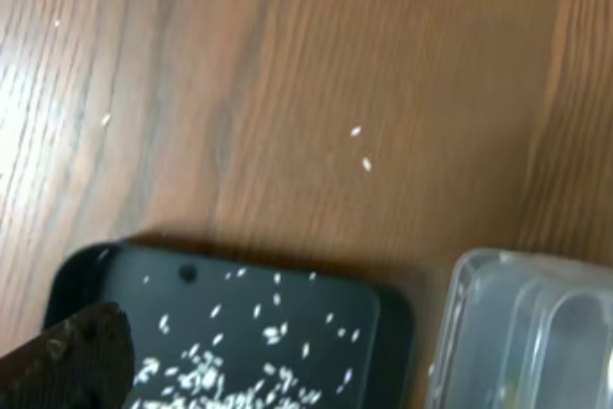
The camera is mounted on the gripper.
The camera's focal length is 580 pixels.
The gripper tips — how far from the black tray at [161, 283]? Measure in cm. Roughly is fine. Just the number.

26

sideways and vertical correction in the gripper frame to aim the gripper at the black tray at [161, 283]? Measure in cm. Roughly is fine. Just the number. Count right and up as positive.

[-12, -15]

